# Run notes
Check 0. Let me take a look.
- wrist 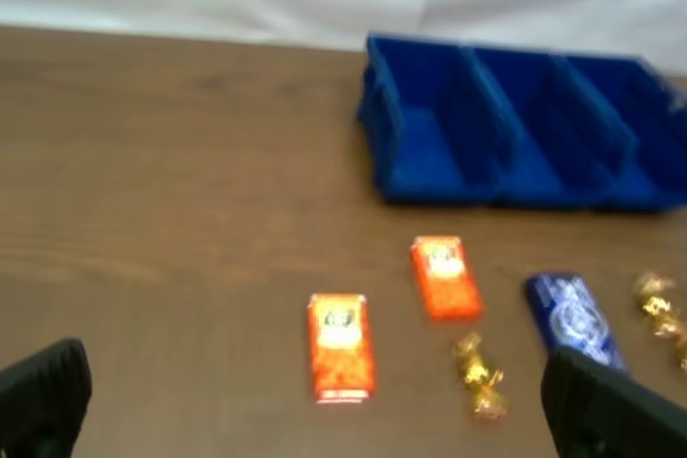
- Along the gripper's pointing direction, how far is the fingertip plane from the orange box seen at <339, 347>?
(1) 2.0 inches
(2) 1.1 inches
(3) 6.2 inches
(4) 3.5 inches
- 3
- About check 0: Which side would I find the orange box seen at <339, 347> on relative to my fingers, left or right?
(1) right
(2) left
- 1
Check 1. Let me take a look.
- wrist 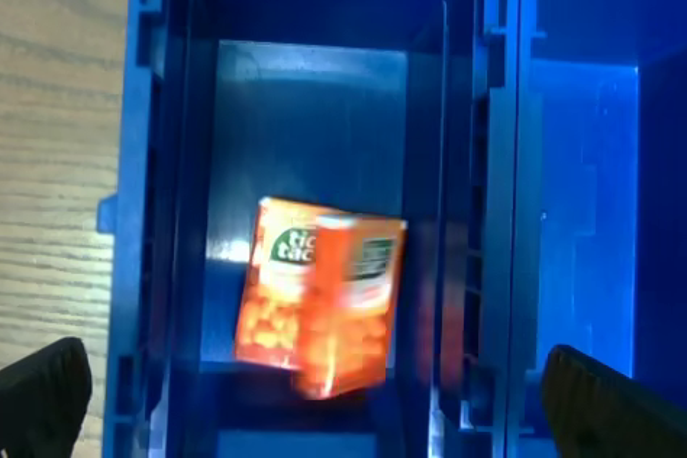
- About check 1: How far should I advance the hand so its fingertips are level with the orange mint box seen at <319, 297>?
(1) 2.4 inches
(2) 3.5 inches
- 1
